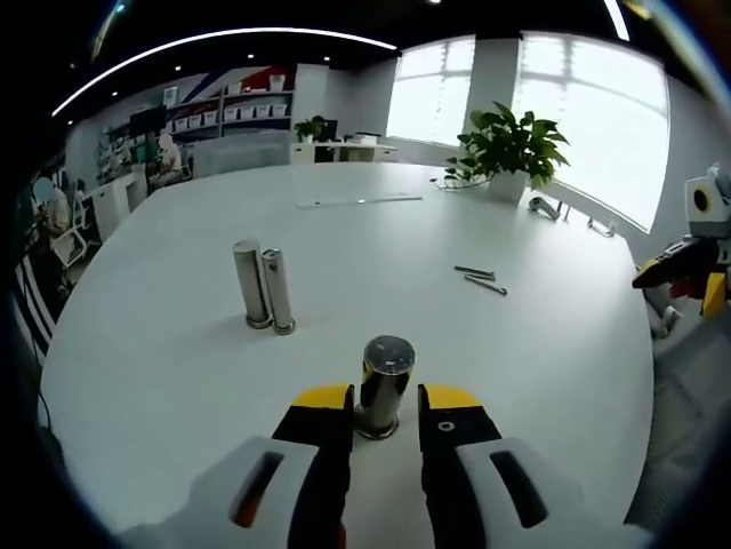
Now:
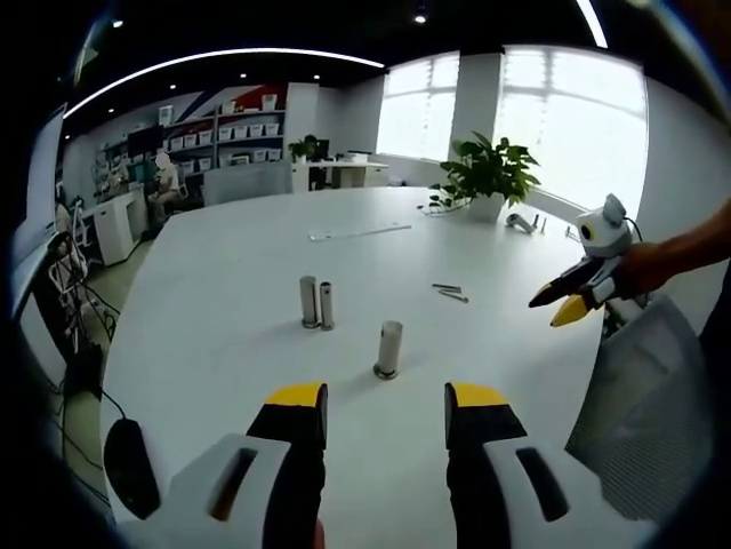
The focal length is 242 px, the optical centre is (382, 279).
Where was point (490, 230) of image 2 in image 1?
[512, 212]
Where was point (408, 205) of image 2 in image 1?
[419, 176]
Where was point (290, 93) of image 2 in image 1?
[299, 74]
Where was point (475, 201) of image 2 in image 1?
[497, 178]
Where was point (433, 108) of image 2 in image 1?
[446, 91]
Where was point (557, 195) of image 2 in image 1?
[574, 186]
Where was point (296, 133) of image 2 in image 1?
[303, 113]
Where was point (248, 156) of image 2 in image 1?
[251, 135]
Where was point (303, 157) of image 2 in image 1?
[309, 136]
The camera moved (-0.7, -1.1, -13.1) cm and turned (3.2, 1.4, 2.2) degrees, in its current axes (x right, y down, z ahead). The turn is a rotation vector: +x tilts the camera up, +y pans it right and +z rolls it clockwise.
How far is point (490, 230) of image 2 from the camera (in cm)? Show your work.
In image 1: (512, 212)
Lens distortion: too large to triangulate
Estimated depth ≈ 78.7 cm
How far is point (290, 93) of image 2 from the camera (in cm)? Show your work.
In image 1: (299, 74)
Lens distortion: too large to triangulate
Estimated depth ≈ 380.0 cm
